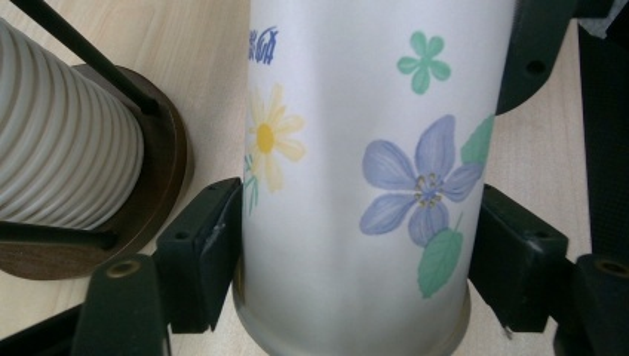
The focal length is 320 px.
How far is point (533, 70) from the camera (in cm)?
6.1
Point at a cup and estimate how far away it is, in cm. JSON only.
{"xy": [376, 71], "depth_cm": 4.6}
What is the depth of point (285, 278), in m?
0.058
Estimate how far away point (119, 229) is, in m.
0.140
